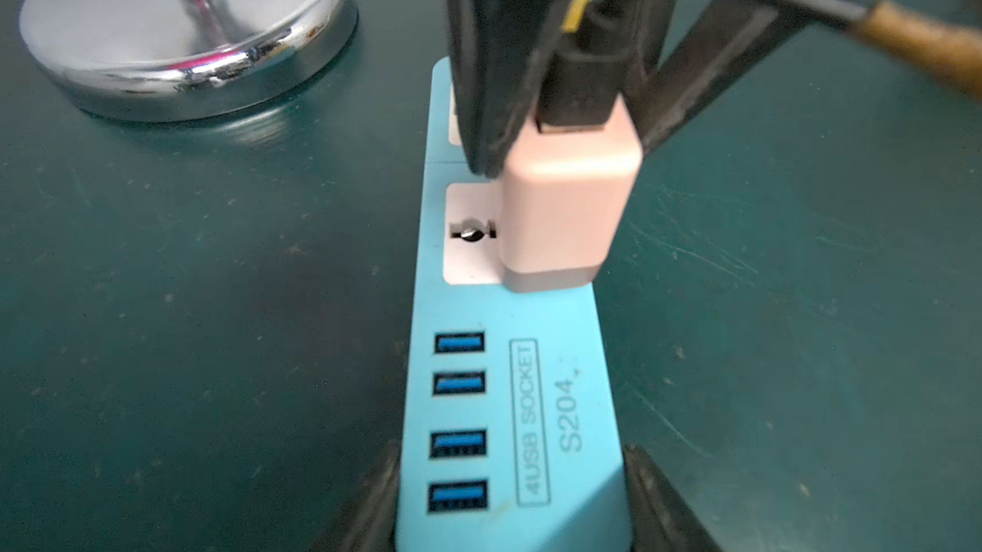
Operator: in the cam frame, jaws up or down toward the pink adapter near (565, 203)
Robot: Up.
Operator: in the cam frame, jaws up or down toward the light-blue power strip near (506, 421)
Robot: Up.
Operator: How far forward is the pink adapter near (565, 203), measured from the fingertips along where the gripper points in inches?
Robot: 0.3 in.
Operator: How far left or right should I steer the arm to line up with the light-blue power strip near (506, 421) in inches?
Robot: Left: 0.1 in.
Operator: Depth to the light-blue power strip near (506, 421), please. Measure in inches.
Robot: 3.2 in.
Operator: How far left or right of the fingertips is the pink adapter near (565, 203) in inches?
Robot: Right: 0.4 in.
